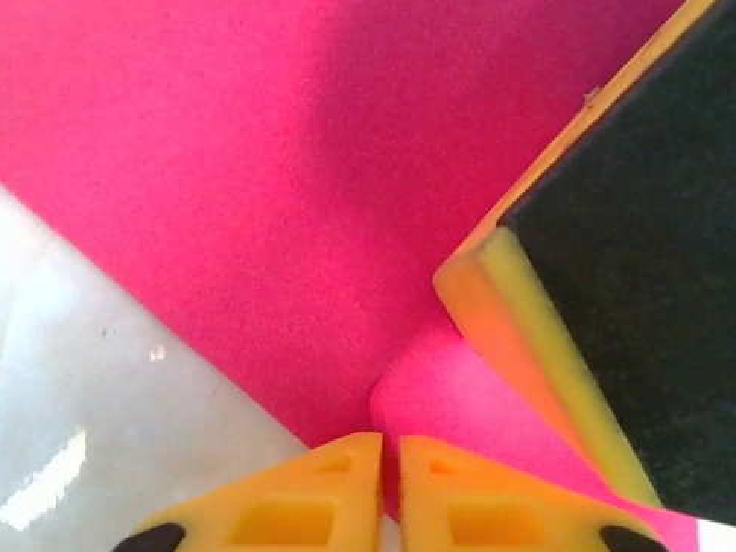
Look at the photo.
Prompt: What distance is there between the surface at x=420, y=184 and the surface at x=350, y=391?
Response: ~1.4 inches

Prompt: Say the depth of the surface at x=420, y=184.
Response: Somewhere near 3.7 inches.

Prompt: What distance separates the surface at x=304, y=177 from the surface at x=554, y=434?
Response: Close to 2.4 inches.

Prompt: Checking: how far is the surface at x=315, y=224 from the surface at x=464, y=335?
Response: I'd say 1.2 inches.

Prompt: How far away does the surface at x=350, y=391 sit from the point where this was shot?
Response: 3.8 inches or so.

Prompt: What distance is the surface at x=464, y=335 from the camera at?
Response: Around 3.8 inches.

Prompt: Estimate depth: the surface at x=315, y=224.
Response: 3.6 inches, roughly.

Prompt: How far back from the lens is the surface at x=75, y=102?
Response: That's 3.3 inches.

